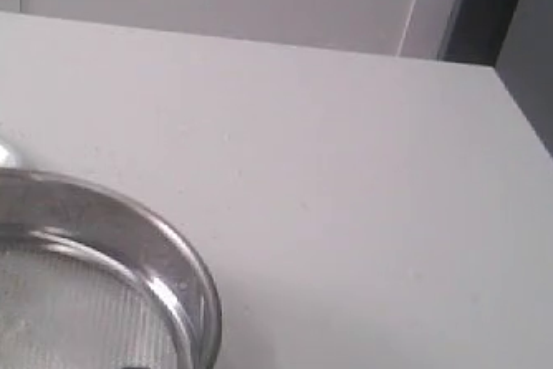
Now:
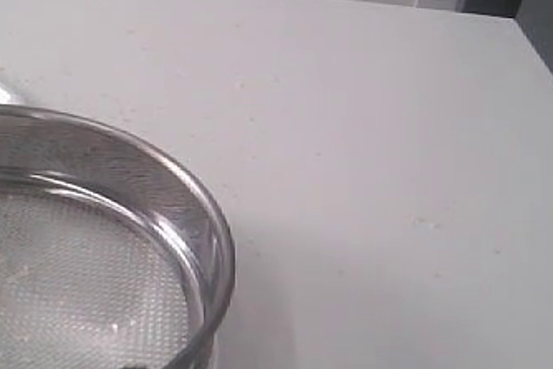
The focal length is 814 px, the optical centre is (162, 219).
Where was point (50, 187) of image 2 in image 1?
[46, 243]
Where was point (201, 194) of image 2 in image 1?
[186, 249]
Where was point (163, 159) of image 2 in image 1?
[150, 217]
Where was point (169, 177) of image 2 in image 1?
[158, 233]
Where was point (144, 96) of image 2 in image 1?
[136, 150]
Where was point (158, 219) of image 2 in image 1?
[148, 272]
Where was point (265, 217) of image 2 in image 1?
[252, 269]
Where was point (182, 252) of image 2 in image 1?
[172, 304]
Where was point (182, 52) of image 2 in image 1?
[172, 105]
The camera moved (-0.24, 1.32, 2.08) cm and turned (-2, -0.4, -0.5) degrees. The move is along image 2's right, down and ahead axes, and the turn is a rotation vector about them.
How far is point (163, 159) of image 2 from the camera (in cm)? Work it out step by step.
Same point in image 1: (150, 217)
Lens distortion: small
Without the rotation = (150, 217) rotated by (2, 0.4, 0.5) degrees = (156, 188)
Disparity in y = 188 - 159 = 29 px
Pixels from centre = 188 - 219 = -31 px
Depth = (focal length * move down - pixels from centre * move ahead) / disparity = (814 * 1.32 - (-31) * 2.08) / 29 = (1074.48 - (-64.48)) / 29 = 1138.96 / 29 = 39.3 cm
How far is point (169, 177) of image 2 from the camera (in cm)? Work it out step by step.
Same point in image 1: (158, 233)
Lens distortion: small
Without the rotation = (158, 233) rotated by (2, 0.4, 0.5) degrees = (164, 205)
Disparity in y = 205 - 177 = 28 px
Pixels from centre = 205 - 219 = -14 px
Depth = (focal length * move down - pixels from centre * move ahead) / disparity = (814 * 1.32 - (-14) * 2.08) / 28 = (1074.48 - (-29.12)) / 28 = 1103.6 / 28 = 39.4 cm
